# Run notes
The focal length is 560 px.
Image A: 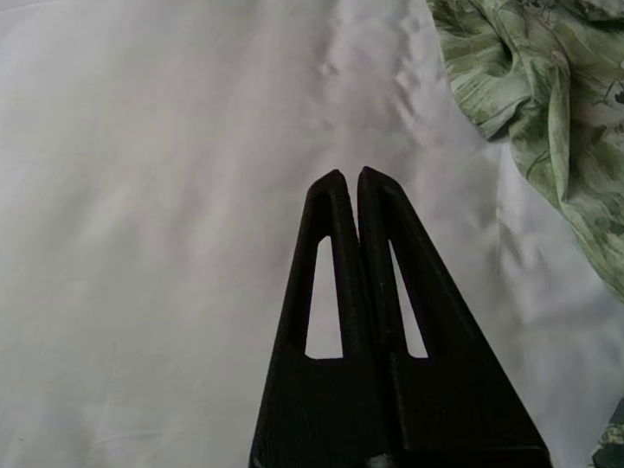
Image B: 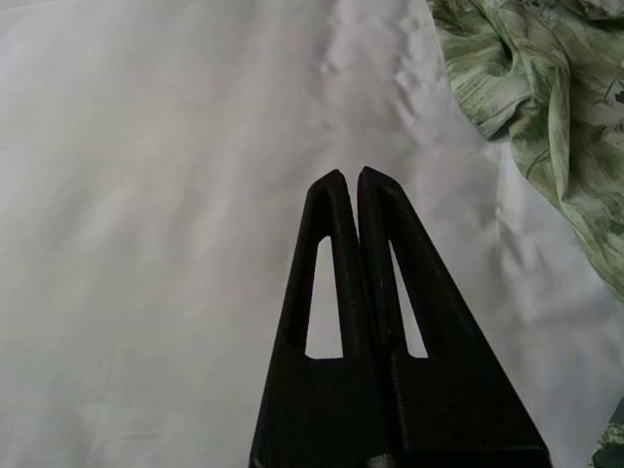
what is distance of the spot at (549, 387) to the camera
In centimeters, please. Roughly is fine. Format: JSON {"value_cm": 30}
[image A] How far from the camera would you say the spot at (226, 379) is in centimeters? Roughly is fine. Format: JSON {"value_cm": 29}
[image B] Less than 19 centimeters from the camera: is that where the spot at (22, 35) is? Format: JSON {"value": false}
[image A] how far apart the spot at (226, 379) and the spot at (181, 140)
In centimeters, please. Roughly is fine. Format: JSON {"value_cm": 17}
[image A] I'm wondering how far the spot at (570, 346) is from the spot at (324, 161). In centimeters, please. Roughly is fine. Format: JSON {"value_cm": 18}
